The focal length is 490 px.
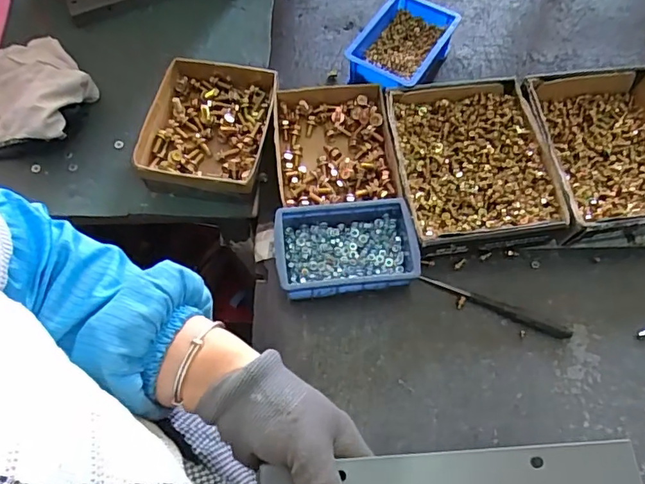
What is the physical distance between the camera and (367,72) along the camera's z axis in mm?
624

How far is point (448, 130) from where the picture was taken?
61.2 centimetres

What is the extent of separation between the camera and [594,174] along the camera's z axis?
609mm

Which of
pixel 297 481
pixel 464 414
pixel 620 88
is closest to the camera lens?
pixel 297 481

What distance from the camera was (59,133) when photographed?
0.609 metres

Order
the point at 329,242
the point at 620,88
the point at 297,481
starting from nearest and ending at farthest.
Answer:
the point at 297,481
the point at 329,242
the point at 620,88

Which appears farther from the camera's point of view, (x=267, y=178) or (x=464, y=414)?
(x=267, y=178)

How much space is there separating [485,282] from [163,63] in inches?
22.16

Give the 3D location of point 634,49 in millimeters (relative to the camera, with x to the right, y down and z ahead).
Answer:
(461, -284, 727)

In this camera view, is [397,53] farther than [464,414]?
Yes

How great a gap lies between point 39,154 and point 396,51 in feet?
1.588

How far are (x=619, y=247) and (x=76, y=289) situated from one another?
57.9 cm

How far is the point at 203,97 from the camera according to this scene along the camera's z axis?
2.129 ft

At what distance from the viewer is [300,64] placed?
0.695 metres

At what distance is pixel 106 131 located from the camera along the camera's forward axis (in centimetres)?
64.5

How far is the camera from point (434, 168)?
596 millimetres

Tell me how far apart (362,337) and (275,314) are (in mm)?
99

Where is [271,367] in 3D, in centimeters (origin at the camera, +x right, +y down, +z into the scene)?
(-3.4, 8.4, 33.0)

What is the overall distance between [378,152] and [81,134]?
15.36 inches

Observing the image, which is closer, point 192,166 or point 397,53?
point 192,166

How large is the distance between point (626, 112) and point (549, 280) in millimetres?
268

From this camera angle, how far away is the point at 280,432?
302 mm

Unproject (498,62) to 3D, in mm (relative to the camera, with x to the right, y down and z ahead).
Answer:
(251, -256, 701)
